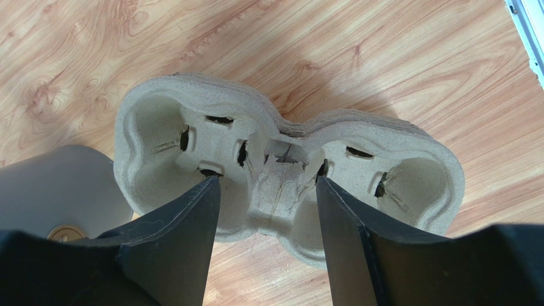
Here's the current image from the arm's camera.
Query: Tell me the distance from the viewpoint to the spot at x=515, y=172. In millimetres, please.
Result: It's about 228 mm away.
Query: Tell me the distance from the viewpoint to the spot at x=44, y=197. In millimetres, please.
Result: It's about 194 mm away.
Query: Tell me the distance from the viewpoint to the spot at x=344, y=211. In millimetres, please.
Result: It's about 95 mm away.
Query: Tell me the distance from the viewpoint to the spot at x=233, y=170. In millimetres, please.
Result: It's about 208 mm away.
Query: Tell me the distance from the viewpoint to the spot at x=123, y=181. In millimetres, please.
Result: It's about 177 mm away.
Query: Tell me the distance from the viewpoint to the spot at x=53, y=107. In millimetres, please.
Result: It's about 254 mm away.
